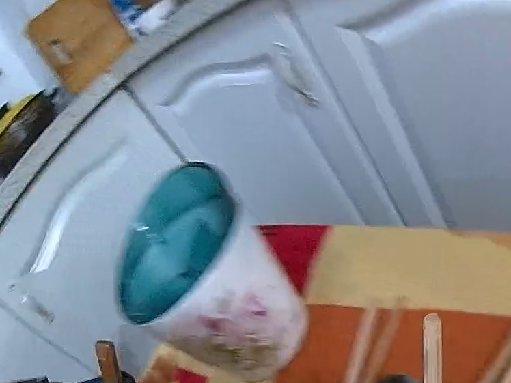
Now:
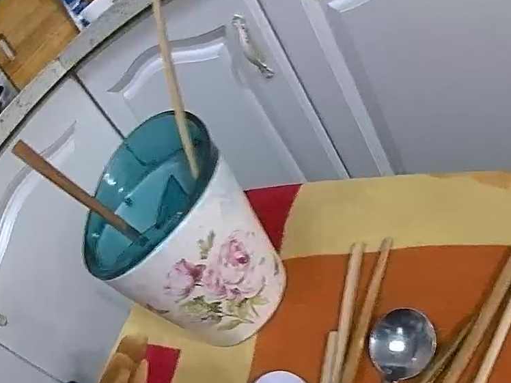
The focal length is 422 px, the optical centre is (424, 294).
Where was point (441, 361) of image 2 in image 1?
out of view
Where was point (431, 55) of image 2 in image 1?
[471, 94]
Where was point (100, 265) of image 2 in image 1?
[129, 309]
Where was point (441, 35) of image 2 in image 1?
[481, 75]
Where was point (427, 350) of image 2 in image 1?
out of view
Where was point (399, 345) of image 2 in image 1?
out of view
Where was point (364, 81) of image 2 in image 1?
[405, 116]
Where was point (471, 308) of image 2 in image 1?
[468, 380]
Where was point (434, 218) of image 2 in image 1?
[449, 280]
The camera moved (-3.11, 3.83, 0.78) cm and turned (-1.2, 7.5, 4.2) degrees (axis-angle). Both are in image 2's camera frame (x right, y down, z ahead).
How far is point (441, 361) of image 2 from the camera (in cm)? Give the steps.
In image 1: out of view, so can't triangulate
Estimated depth ≈ 23.7 cm
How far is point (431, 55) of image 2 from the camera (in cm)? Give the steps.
In image 1: (471, 94)
Lens distortion: too large to triangulate
Estimated depth ≈ 45.4 cm
